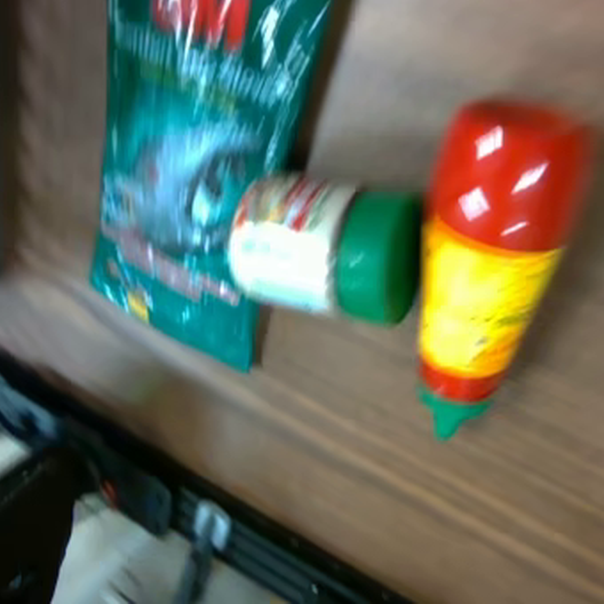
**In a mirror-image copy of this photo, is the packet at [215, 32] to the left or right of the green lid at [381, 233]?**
right

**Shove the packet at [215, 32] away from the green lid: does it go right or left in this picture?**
left

